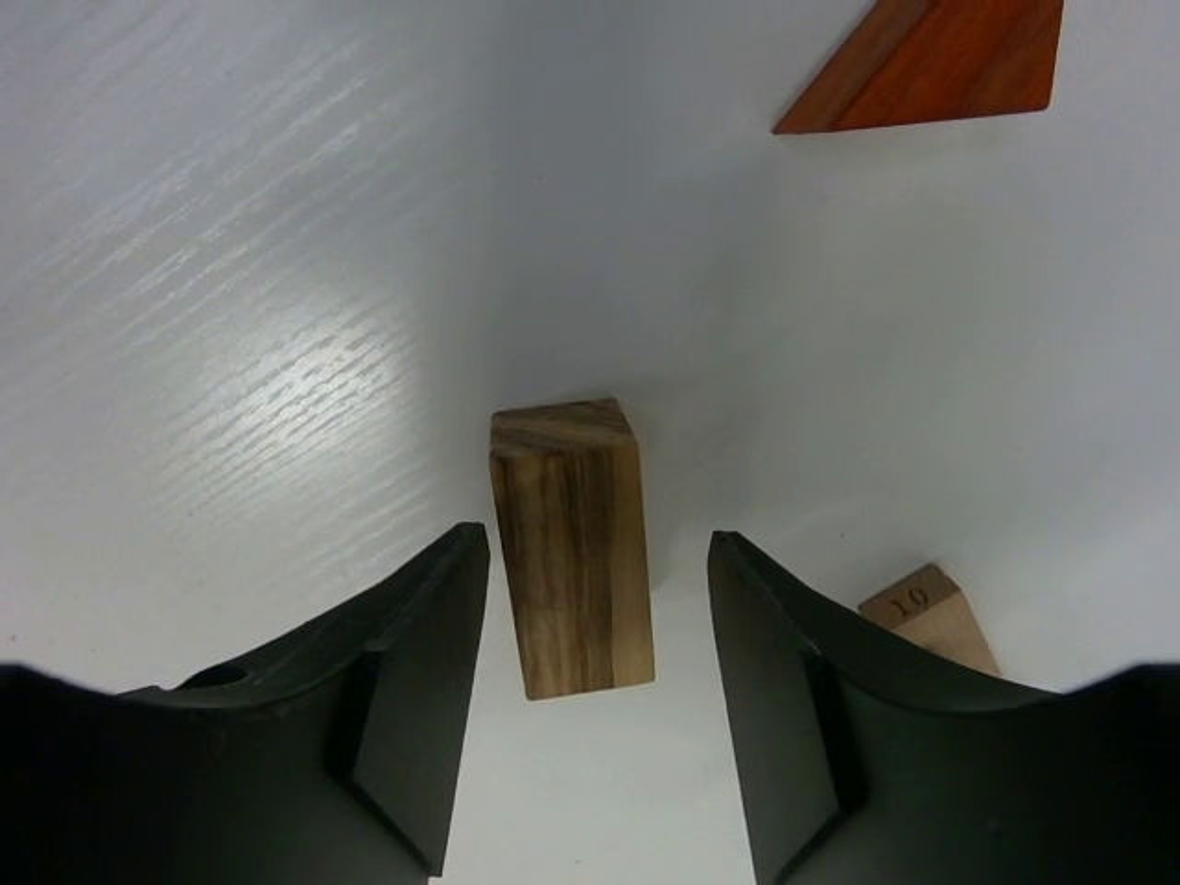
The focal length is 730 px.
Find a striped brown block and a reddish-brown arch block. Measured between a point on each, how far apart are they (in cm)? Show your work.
Striped brown block: pixel (566, 487), depth ≈ 14.2 cm
Reddish-brown arch block: pixel (924, 59), depth ≈ 12.1 cm
Gap across the image ≈ 9.6 cm
Depth gap = 14.2 - 12.1 = 2.1 cm
Distance = sqrt(gap across the image^2 + depth gap^2) = sqrt(9.6^2 + 2.1^2) = 9.8 cm
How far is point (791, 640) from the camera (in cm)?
8.9
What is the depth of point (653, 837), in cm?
22.3
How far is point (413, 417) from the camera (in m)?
0.163
